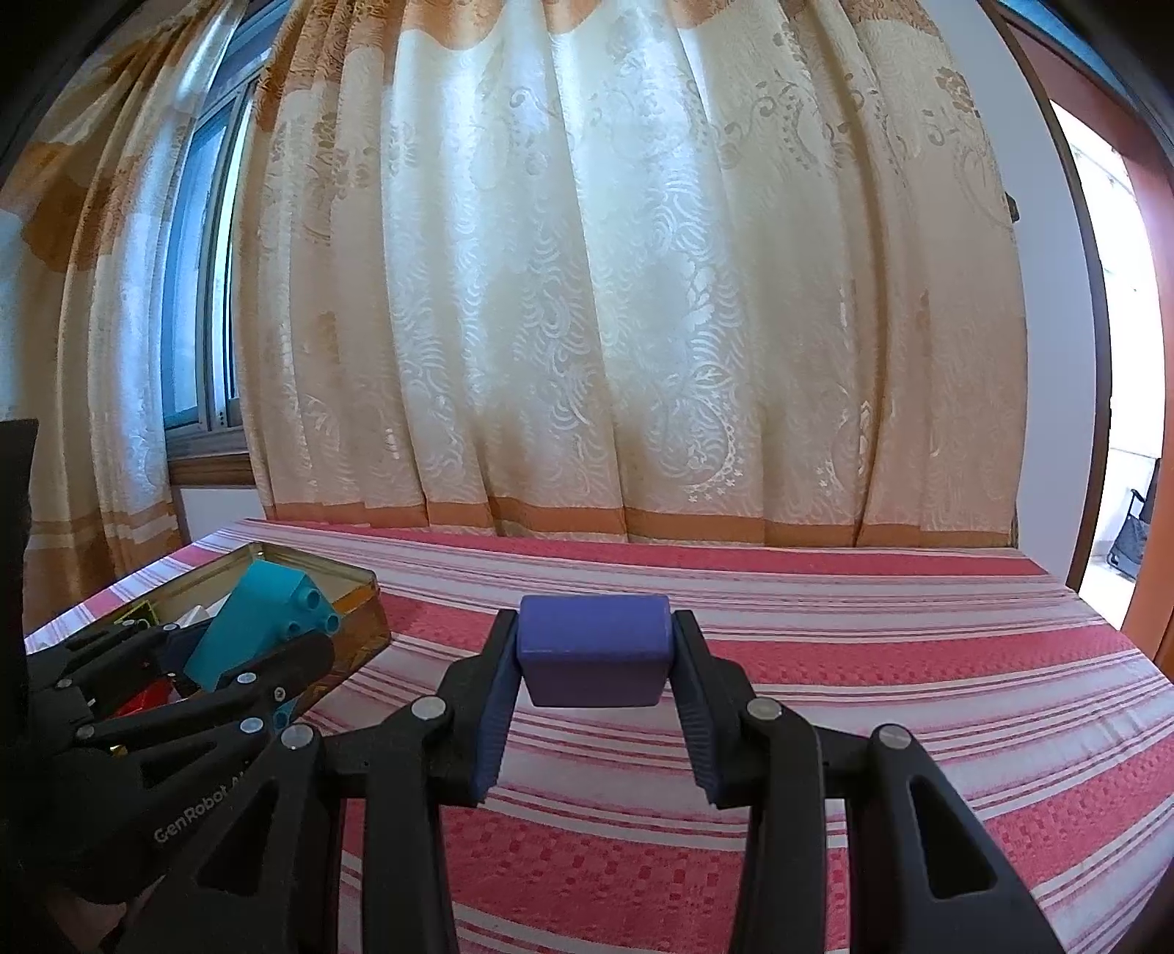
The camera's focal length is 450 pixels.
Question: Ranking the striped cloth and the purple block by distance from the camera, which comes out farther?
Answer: striped cloth

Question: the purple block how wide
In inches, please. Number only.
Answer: 1.5

